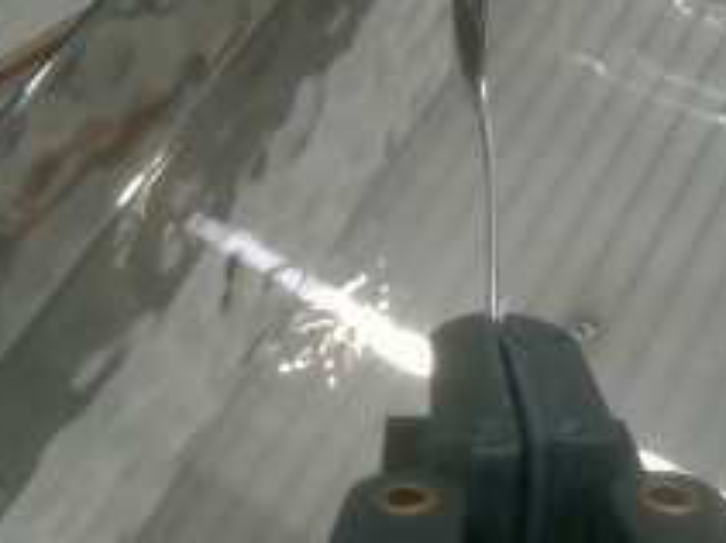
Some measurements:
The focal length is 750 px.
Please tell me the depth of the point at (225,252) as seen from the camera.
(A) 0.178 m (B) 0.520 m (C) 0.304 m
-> A
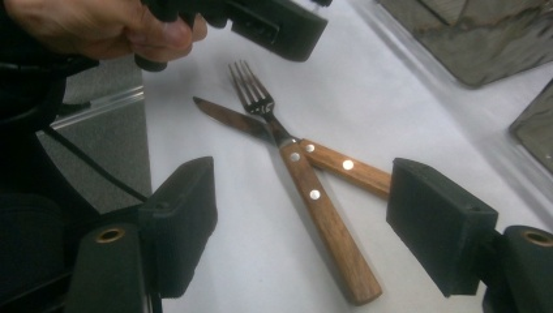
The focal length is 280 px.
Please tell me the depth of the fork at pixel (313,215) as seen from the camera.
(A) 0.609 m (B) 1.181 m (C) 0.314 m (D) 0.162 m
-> D
